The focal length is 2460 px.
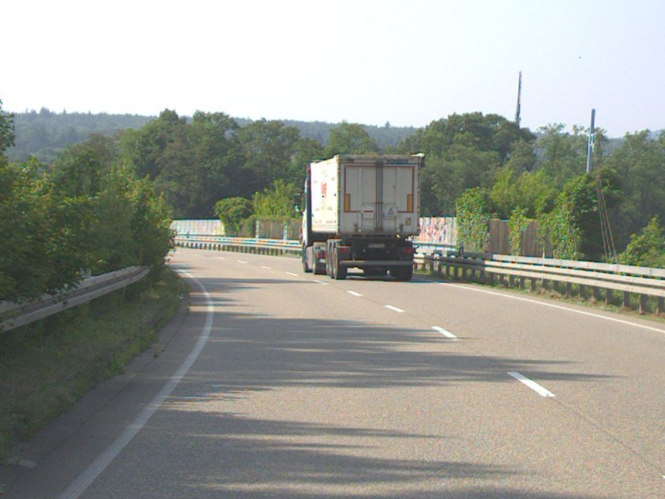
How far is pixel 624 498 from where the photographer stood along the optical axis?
14.3 meters

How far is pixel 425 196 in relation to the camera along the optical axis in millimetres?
72848

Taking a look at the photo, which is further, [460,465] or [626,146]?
[626,146]

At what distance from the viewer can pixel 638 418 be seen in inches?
813

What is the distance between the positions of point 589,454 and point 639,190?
200 feet

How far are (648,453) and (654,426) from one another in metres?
2.26

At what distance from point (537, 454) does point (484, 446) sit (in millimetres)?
820

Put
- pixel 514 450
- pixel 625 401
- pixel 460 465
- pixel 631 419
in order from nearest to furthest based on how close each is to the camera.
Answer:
1. pixel 460 465
2. pixel 514 450
3. pixel 631 419
4. pixel 625 401

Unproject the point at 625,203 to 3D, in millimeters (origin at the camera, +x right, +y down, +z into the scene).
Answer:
(9065, -1432, 75884)

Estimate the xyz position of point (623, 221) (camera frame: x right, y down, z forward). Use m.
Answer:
(9.23, -0.86, 77.80)

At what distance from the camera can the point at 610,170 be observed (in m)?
77.1

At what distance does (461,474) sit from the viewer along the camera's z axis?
50.8 ft

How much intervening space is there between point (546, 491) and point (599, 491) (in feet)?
1.04

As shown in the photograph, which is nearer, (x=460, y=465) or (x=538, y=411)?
(x=460, y=465)

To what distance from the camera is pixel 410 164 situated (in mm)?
72879

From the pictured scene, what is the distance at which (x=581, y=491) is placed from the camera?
577 inches

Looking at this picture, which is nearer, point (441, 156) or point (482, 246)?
point (441, 156)

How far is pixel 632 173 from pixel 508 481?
209 feet

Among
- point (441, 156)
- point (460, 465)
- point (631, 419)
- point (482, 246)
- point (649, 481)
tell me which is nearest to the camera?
point (649, 481)

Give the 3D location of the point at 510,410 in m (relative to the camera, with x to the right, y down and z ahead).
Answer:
(1.54, 1.39, 21.25)

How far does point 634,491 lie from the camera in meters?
14.7

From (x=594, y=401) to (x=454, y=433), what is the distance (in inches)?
151

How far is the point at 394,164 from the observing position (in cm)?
7286
